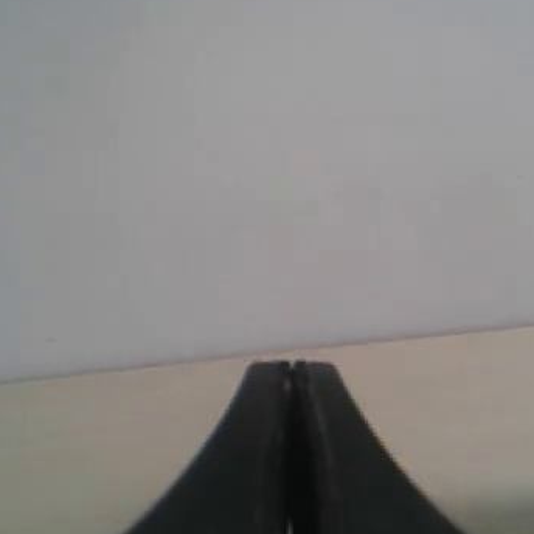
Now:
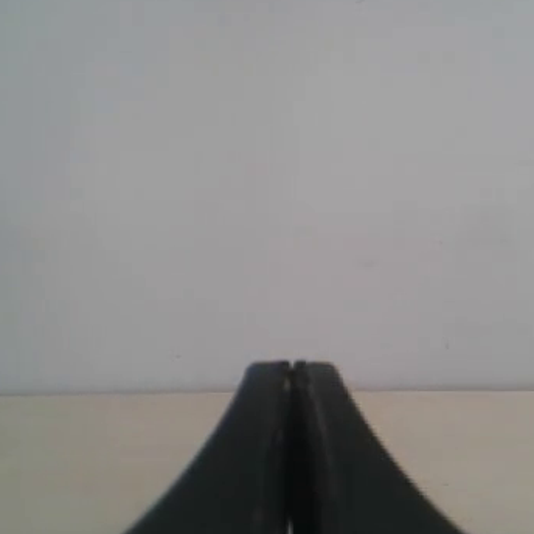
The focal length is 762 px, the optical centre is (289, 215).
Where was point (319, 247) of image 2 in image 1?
[195, 220]
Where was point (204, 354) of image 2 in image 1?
[85, 338]
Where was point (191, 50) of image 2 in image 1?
[44, 25]
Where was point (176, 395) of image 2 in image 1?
[58, 382]
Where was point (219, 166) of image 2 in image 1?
[85, 145]
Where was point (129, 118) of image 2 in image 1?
out of view
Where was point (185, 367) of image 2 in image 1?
[66, 353]
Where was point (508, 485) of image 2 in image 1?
[389, 432]
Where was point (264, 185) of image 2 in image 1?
[134, 161]
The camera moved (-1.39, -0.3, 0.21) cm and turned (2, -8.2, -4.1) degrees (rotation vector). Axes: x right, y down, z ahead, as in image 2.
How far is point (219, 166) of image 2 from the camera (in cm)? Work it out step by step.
Match in image 1: (85, 145)
Lens distortion: small
Corrected for the turn = (85, 145) rotated by (-2, 8.2, 4.1) degrees = (203, 163)
Parallax in x = 203 − 219 = -16 px
Pixels from centre = 203 − 289 = -86 px
Depth = (focal length × move right − pixels from centre × move ahead) / parallax = (762 × (-1.39) − (-86) × 0.21) / (-16) = (-1059.18 − (-18.06)) / (-16) = -1041.12 / (-16) = 65.1 cm
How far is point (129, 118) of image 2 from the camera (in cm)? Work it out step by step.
Match in image 1: out of view, so can't triangulate
Depth ≈ 64.2 cm
